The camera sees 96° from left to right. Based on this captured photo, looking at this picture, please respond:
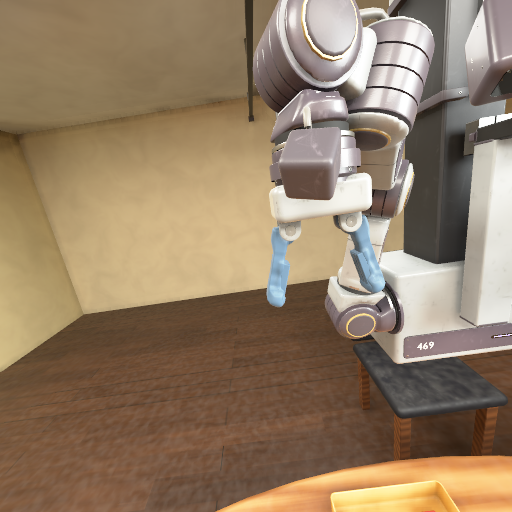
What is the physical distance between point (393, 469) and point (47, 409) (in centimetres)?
255.4

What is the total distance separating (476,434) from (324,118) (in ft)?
5.41

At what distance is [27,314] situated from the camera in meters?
2.85

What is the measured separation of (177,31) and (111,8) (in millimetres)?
435

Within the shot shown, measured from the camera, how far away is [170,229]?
3391 mm

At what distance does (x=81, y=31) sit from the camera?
1.57m

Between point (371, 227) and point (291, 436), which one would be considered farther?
point (291, 436)

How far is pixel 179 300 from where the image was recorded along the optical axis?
12.063 feet

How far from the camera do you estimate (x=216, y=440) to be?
4.677ft

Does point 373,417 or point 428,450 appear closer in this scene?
point 428,450

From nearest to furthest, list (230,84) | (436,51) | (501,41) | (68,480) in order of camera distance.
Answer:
(501,41) → (436,51) → (68,480) → (230,84)

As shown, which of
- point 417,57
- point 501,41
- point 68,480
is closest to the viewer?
point 417,57

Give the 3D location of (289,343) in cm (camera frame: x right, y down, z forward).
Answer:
(32.7, 85.3, 223.0)

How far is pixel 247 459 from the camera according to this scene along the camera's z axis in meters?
1.30

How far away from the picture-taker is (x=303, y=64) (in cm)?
14.0

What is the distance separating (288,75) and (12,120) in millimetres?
4058

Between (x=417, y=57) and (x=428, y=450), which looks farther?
(x=428, y=450)

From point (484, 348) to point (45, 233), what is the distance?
176.02 inches

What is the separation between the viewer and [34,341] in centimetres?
288.3

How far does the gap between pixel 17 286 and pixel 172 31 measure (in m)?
3.24

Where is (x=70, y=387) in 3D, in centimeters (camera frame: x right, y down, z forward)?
(-169.4, 120.1, 208.8)

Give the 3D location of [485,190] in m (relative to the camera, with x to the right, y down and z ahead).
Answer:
(0.365, -0.104, 0.364)

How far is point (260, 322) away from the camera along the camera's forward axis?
267.9cm
